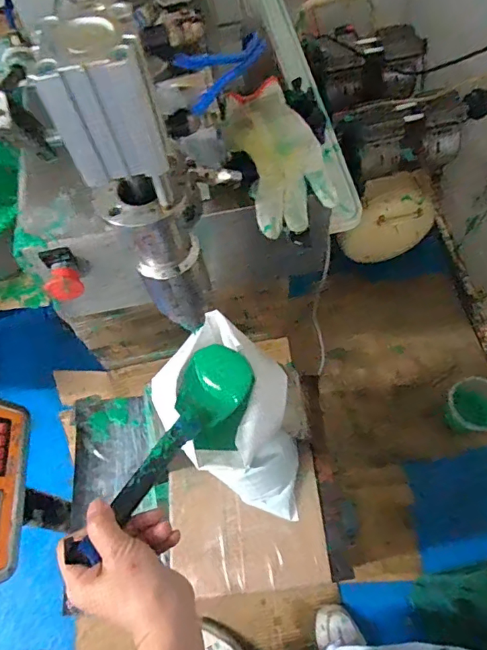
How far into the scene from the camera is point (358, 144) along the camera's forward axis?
114.1 centimetres

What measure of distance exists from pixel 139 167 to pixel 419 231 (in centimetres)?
126.4

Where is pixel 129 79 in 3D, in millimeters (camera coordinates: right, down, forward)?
(-44, -94, 179)

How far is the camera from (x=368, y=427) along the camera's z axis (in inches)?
49.59

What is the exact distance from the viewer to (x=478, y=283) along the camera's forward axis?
55.52 inches

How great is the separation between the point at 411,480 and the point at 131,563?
1.01m

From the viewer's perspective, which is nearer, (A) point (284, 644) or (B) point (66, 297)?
(B) point (66, 297)

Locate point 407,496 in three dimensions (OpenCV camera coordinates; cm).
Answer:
(41.8, 43.6, 118.7)

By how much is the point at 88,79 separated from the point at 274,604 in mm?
1188

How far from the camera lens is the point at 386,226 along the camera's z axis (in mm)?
1317

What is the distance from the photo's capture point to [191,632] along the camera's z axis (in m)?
0.35

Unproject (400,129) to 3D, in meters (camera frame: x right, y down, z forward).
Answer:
(0.377, -0.469, 1.122)

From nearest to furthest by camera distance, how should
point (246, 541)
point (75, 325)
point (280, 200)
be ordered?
point (280, 200)
point (246, 541)
point (75, 325)

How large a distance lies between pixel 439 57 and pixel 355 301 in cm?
78.7

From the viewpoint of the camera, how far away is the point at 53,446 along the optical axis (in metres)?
1.48

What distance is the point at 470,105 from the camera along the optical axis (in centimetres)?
110.4

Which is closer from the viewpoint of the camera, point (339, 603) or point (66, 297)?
point (66, 297)

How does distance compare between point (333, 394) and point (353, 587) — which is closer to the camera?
point (353, 587)

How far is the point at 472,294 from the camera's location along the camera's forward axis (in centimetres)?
142.2

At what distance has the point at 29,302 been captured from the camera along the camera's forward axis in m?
0.62

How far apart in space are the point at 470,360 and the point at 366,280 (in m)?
0.37

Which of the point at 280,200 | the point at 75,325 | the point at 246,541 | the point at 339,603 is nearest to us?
the point at 280,200

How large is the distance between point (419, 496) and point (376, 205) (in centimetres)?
77.3
